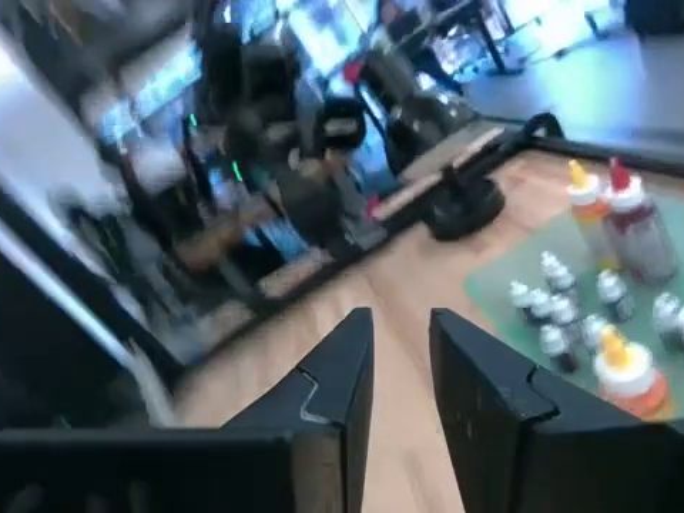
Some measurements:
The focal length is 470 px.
[request] Can you estimate how wide the red bottle seen at <639, 234> actually is (mm)?
[reply] 44
[request] How far would I have to move to get from the small bottle seen at <616, 299> to the red bottle seen at <639, 234> in a straight line (mm)?
[reply] 59
[request] Work out how far the red bottle seen at <639, 234> is from the camera's viewpoint. Use mm.
[reply] 389
